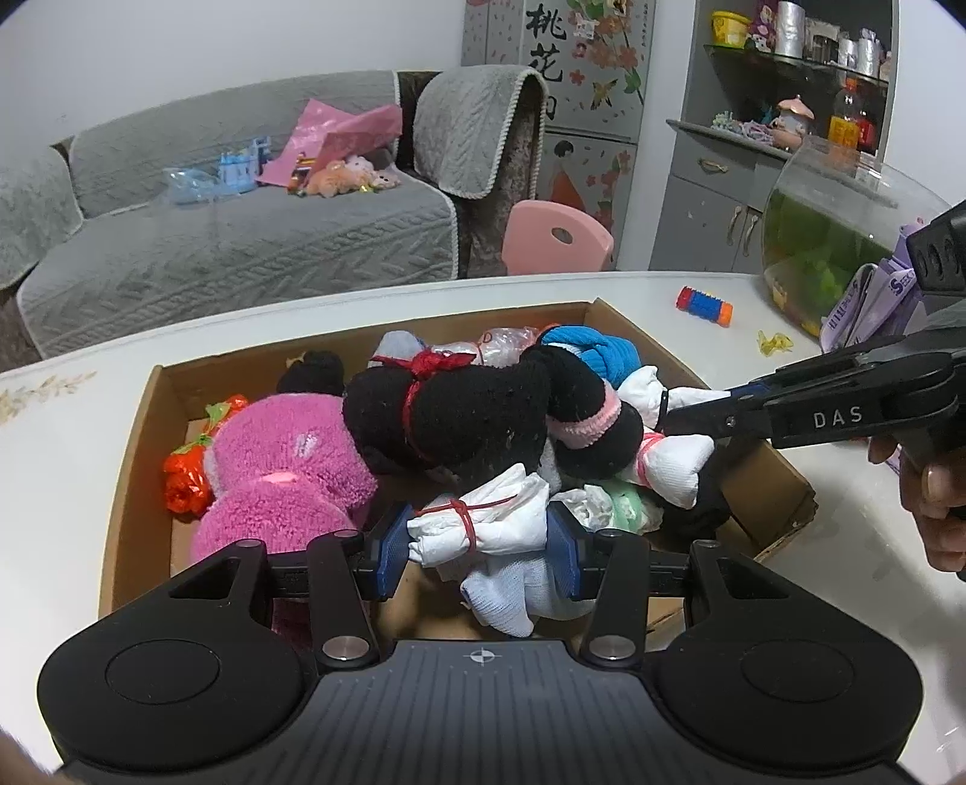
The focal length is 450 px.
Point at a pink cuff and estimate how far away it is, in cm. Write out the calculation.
Location: (581, 434)
Opposite edges: (557, 439), (618, 398)
Span in pixels = √((618 − 557)² + (439 − 398)²) = 73 px
Physical span ≈ 3.2 cm
Depth = focal length × physical span / span in pixels = 450 × 3.2 / 73 = 19.7 cm
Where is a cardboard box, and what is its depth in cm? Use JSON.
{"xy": [770, 497], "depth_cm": 21.0}
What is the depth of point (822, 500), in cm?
24.9
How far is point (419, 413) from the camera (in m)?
0.163
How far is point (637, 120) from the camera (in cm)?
120.2
